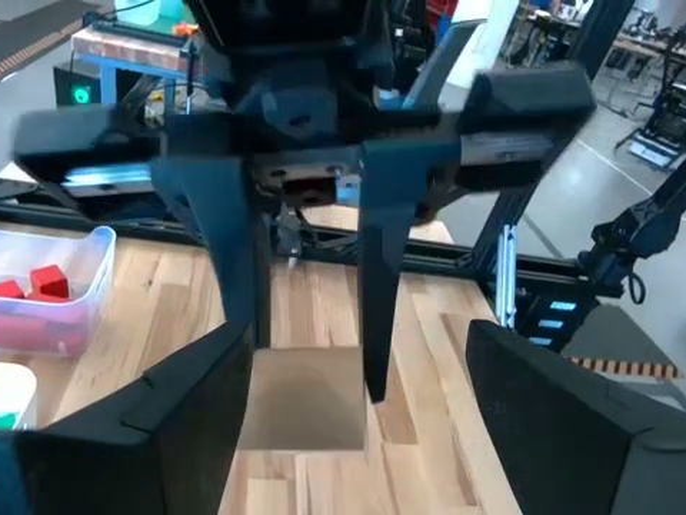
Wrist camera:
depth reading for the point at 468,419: 52.5 centimeters
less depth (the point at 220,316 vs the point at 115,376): the point at 115,376
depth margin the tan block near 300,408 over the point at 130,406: 5.3 centimeters
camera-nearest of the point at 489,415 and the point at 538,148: the point at 489,415
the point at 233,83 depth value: 14.4 centimeters
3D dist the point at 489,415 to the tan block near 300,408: 4.5 centimeters
